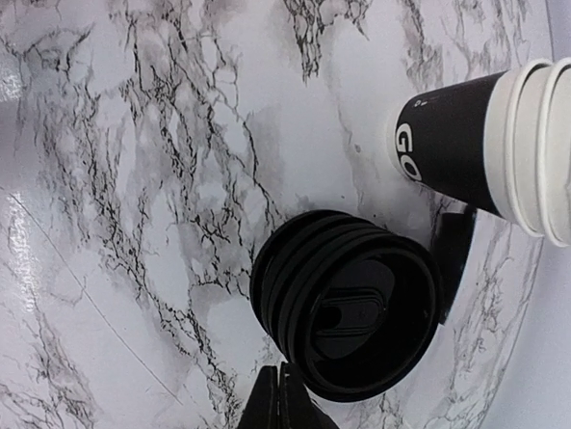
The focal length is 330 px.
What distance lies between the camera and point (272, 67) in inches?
7.27

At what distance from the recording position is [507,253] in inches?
11.72

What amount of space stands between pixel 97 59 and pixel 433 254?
0.906 ft

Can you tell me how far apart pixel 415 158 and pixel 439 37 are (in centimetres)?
11.7

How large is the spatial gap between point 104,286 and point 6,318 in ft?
0.27

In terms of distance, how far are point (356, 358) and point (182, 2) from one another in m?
0.22

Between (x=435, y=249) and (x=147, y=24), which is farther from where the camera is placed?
(x=435, y=249)

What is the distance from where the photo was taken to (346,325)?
0.16 meters

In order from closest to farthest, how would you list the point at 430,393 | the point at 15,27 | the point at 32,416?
1. the point at 15,27
2. the point at 32,416
3. the point at 430,393

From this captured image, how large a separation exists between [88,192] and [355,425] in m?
0.31

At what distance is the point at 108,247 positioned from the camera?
176mm

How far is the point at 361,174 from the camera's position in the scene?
21.9 centimetres

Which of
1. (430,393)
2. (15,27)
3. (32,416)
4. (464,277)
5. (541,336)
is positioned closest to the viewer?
(15,27)

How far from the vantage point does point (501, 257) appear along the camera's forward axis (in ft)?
0.97

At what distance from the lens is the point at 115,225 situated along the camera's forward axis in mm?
175

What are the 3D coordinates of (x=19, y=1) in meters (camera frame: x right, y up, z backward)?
(-0.158, 0.127, -0.124)

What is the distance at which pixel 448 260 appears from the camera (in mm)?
245

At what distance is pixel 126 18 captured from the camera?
0.496ft

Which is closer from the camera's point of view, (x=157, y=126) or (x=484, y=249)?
(x=157, y=126)

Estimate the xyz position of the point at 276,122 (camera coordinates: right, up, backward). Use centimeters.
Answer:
(-0.5, 5.4, -19.3)

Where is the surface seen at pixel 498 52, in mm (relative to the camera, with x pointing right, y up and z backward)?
(201, 150, -242)

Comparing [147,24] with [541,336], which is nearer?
[147,24]

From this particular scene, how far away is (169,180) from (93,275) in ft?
0.25
